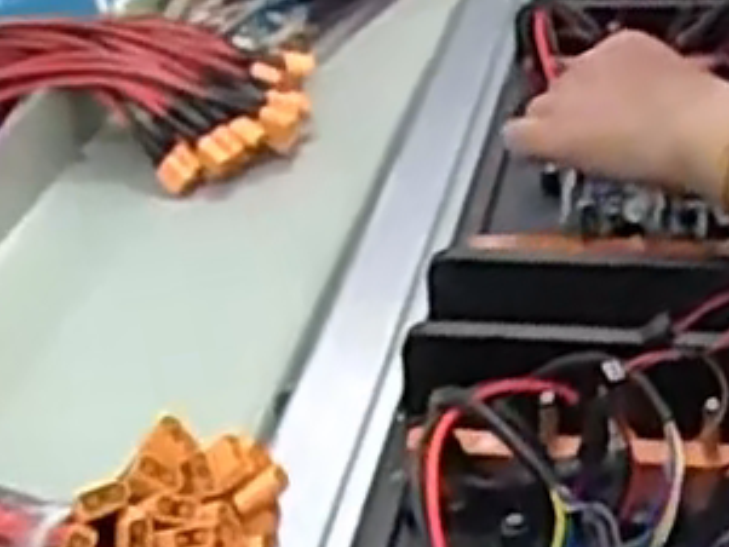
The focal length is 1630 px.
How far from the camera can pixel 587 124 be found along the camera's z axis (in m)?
0.72

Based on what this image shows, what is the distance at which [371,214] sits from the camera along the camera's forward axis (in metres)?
0.87

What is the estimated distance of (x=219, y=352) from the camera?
0.90 metres

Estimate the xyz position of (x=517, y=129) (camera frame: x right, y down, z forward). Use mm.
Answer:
(71, -67, 765)

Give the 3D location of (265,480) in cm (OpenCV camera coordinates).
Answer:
(-3.3, 6.8, 53.4)

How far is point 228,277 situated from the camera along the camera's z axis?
879mm

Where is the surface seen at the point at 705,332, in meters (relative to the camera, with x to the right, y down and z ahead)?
(0.126, 0.022, 0.602)

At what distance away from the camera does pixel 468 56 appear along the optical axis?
3.462ft

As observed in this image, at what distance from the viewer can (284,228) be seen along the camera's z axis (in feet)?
2.94

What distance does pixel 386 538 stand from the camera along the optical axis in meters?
0.61

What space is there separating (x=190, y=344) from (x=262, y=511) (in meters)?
0.36

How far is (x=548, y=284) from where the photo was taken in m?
0.68

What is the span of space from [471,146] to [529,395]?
352 mm

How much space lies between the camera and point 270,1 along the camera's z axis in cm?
100.8
